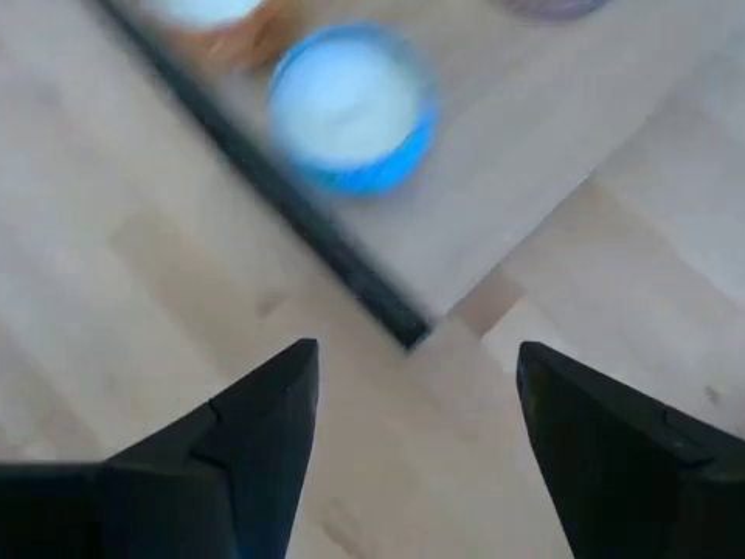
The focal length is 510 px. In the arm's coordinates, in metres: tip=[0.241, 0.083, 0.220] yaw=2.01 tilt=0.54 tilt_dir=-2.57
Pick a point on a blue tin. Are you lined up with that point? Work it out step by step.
Blue tin: at (367, 179)
Going straight down, the gripper lands at: (421, 366)
Offset right in the picture ≈ -0.020 m
Offset up in the picture ≈ 0.068 m
Picture right, in the arm's axes = (cos(yaw), sin(yaw)) = (cos(2.01), sin(2.01)) = (-0.425, 0.905)
Picture up, in the arm's axes = (-sin(yaw), cos(yaw)) = (-0.905, -0.425)
Move = offset right × picture right + offset up × picture up = -0.020 × (-0.425, 0.905) + 0.068 × (-0.905, -0.425) = (-0.053, -0.047) m
Goal = tip + move = (0.241, 0.083) + (-0.053, -0.047) = (0.188, 0.036) m
Length of the move = √((-0.053)² + (-0.047)²) = 0.071 m
Lined up (within 0.02 m)? 0.071 ≥ 0.02, so no
